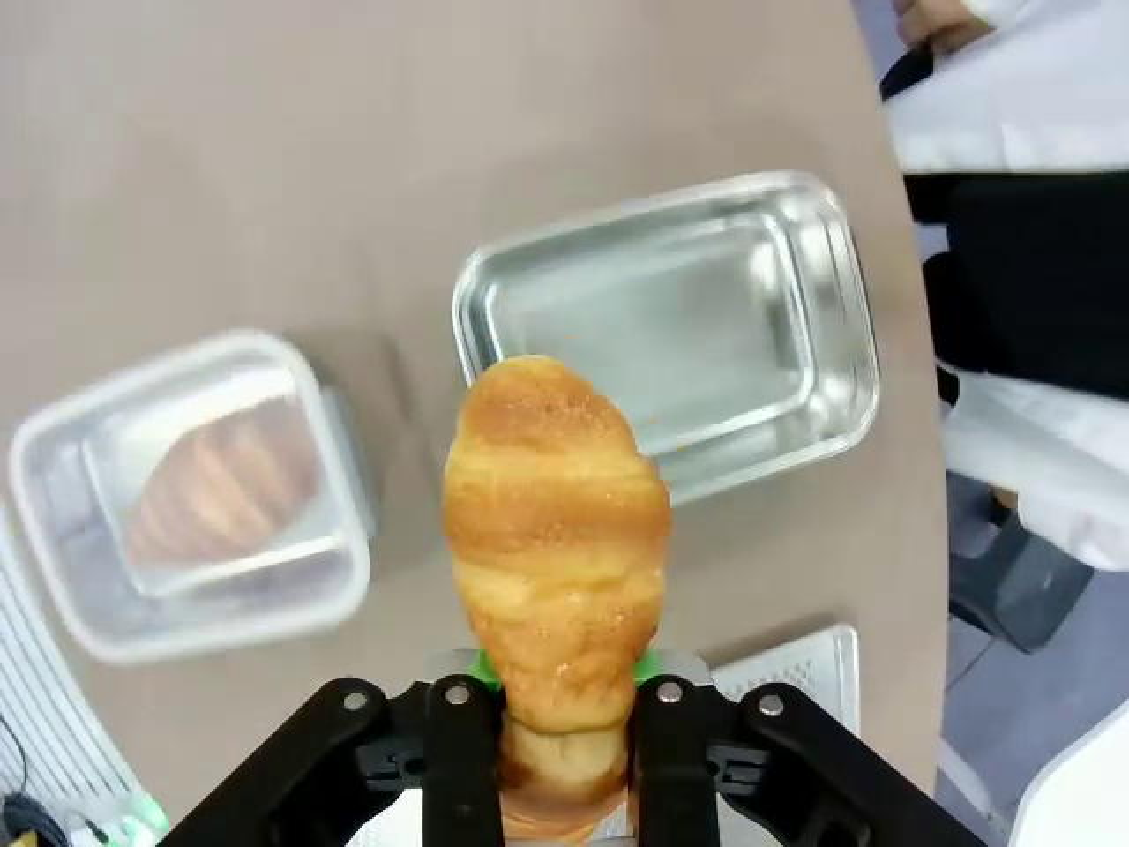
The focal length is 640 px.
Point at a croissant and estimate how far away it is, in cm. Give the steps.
Location: (556, 532)
Edge pixels: (460, 595), (661, 604)
Span in the image = √((661 − 460)² + (604 − 595)²) = 201 px
True span ≈ 3.5 cm
Depth = focal length × true span / span in the image = 640 × 3.5 / 201 = 11.1 cm
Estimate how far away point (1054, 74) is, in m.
0.252
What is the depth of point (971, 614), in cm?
105.8
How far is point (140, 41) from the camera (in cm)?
25.7
